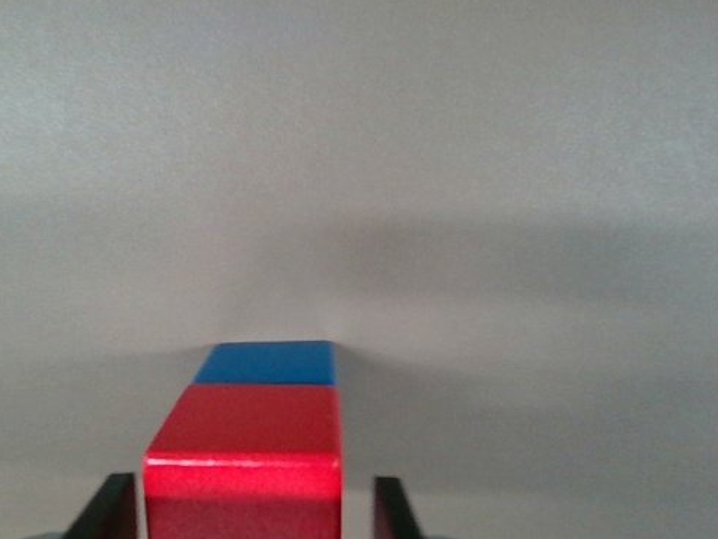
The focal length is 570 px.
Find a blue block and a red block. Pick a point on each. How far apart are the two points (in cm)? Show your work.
Blue block: pixel (236, 362), depth ≈ 20.5 cm
Red block: pixel (242, 462), depth ≈ 13.5 cm
Difference in the image plane ≈ 1.8 cm
Depth difference = 20.5 - 13.5 = 7.0 cm
Straight-line distance = √(difference in the image plane² + depth difference²) = √(1.8² + 7.0²) = 7.2 cm
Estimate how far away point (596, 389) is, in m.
0.226
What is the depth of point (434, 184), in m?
0.214
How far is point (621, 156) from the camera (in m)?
0.209
